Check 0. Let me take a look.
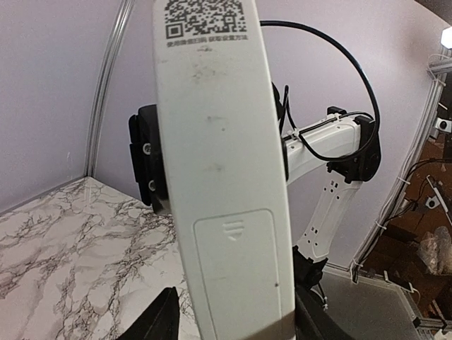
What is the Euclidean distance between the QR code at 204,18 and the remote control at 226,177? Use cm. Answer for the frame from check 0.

That's roughly 4.8cm.

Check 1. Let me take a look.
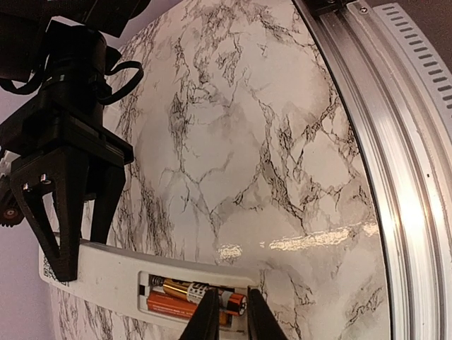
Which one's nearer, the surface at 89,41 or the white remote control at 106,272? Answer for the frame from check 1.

The white remote control at 106,272, it seems.

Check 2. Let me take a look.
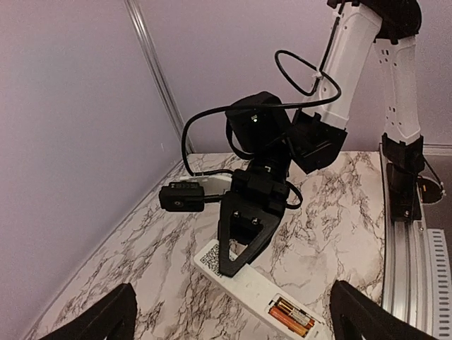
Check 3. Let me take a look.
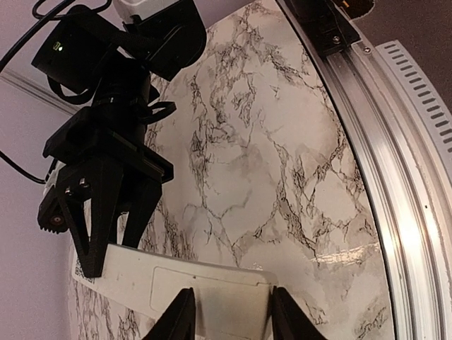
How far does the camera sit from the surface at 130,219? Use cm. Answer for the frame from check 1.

Maybe 32.6cm.

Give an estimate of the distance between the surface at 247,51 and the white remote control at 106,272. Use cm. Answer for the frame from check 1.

Estimated: 30.1cm.

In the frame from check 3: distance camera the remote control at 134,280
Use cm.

About 11.7cm.

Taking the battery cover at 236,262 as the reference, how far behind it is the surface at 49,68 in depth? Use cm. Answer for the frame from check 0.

The surface at 49,68 is 40.4cm farther back.

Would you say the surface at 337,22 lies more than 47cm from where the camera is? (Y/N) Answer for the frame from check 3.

N

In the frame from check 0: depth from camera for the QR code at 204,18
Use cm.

Maybe 6.1cm.

